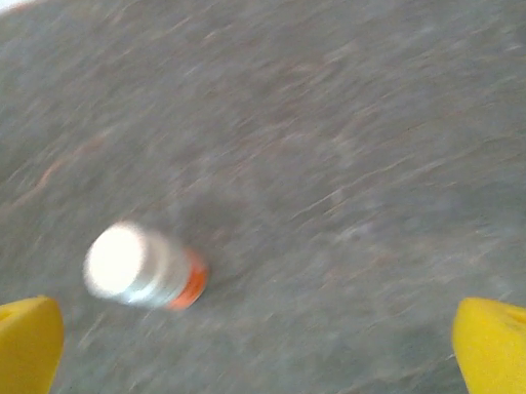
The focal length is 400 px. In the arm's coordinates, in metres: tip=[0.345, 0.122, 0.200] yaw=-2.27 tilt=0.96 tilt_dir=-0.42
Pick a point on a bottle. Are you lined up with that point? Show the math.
Bottle: pixel (145, 267)
Going straight down, the gripper lands at: (364, 344)
Offset right in the image ~ -0.111 m
Offset up in the image ~ 0.041 m
Image right, in the arm's axes = (cos(yaw), sin(yaw)) = (cos(-2.27), sin(-2.27)) = (-0.644, -0.765)
Image up, in the arm's axes = (-sin(yaw), cos(yaw)) = (0.765, -0.644)
Move = offset right * image right + offset up * image up = -0.111 * (-0.644, -0.765) + 0.041 * (0.765, -0.644) = (0.103, 0.059) m
Goal = tip + move = (0.345, 0.122) + (0.103, 0.059) = (0.448, 0.181) m
Length of the move = sqrt(0.103**2 + 0.059**2) = 0.119 m
Lined up (within 0.02 m)? 0.119 >= 0.02, so no
